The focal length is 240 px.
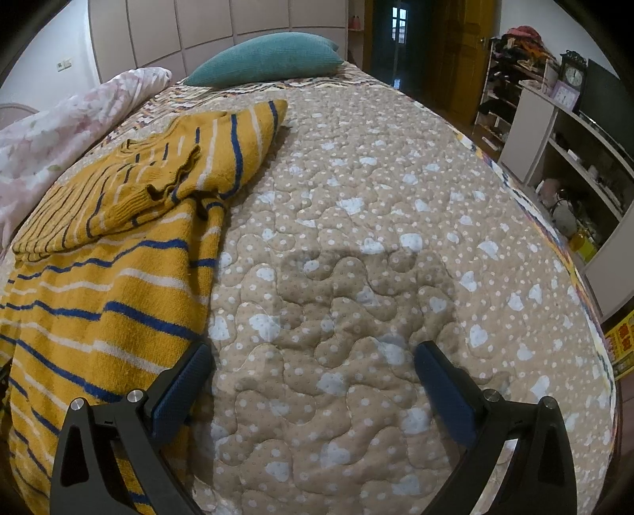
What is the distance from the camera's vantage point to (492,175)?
0.615 feet

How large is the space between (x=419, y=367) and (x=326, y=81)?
599mm

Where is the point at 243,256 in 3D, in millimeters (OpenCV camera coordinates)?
(-40, -9, 135)

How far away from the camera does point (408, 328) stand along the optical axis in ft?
0.353

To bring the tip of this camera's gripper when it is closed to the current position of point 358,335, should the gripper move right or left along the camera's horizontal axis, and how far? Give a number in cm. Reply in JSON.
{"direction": "right", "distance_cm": 1.9}

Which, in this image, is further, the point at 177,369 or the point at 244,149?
the point at 244,149

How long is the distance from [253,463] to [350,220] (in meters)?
0.140

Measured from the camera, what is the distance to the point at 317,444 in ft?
0.259

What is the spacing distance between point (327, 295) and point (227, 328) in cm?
5.1

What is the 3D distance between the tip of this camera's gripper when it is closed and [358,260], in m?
0.049

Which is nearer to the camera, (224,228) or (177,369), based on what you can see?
(177,369)

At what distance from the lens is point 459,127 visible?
5.091 ft

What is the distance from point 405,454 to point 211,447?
0.265ft

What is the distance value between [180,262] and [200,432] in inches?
3.26

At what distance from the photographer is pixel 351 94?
0.343 meters

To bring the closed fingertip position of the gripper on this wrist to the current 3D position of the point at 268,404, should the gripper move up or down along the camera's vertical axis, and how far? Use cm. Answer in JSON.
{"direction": "down", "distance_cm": 1.9}

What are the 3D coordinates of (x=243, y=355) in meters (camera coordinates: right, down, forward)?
(-0.032, 0.038, 0.103)

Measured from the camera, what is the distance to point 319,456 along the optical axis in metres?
0.076

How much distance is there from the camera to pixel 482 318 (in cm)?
10.6

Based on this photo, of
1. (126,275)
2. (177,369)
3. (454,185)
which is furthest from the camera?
(454,185)

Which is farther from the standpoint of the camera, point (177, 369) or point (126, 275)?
point (126, 275)

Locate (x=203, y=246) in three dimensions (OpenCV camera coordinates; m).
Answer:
(-0.064, -0.015, 0.131)

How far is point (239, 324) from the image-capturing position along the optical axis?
112mm

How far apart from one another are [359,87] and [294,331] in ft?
1.625

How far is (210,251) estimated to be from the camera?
13.1 cm

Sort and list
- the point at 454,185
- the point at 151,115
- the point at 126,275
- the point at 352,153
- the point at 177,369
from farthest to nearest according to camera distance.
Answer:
the point at 151,115
the point at 352,153
the point at 454,185
the point at 126,275
the point at 177,369

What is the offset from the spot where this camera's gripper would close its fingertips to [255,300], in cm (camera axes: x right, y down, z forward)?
(-3.0, -2.2, -1.0)
